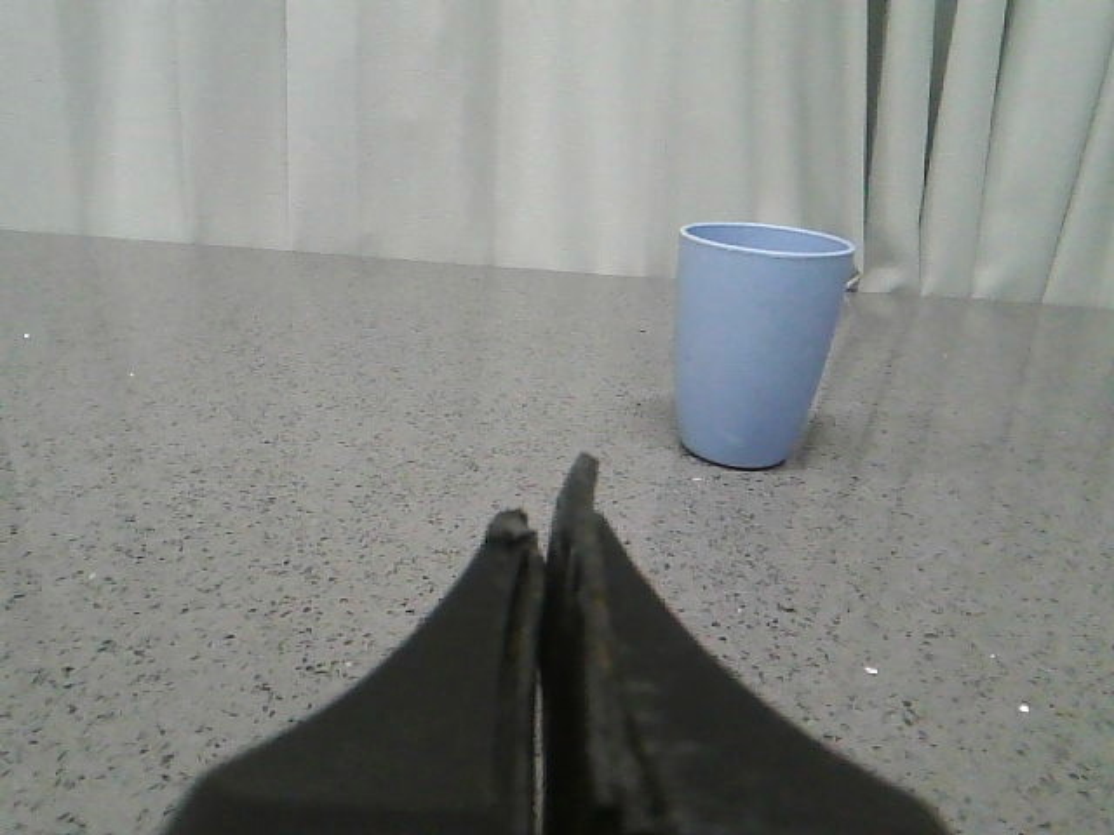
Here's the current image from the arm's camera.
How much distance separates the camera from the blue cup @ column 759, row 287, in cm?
36.0 cm
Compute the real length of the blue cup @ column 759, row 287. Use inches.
4.8 in
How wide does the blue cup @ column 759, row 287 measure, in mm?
67 mm
